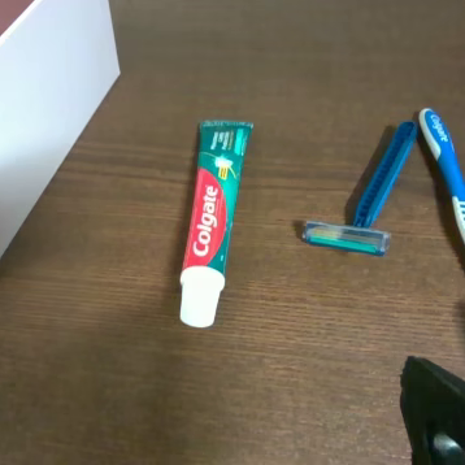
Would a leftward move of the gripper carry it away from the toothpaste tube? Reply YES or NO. YES.
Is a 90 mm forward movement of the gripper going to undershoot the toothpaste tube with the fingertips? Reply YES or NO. YES.
